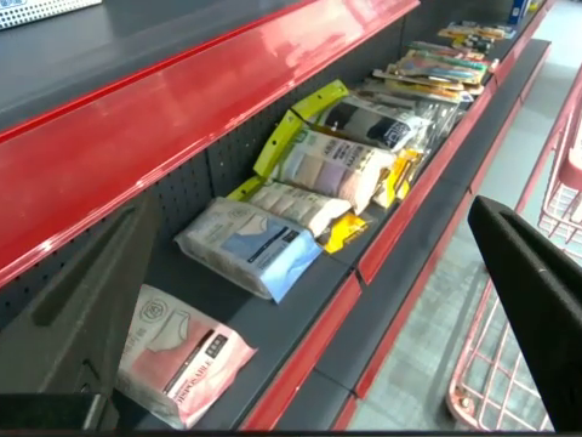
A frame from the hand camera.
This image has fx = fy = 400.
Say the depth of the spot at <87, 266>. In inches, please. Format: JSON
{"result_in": 4}
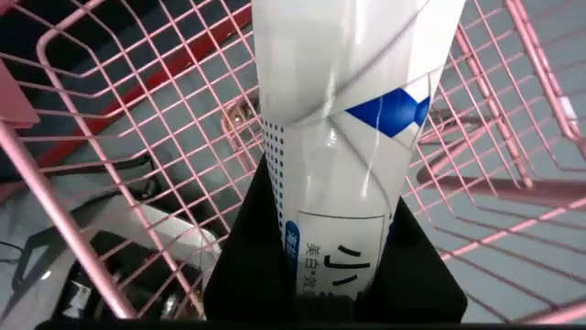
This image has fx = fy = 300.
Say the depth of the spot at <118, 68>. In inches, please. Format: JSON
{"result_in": 30}
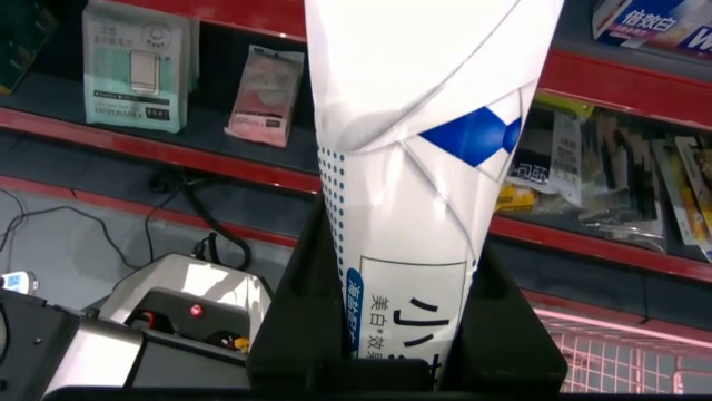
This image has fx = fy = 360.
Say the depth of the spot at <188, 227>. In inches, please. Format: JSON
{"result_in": 46}
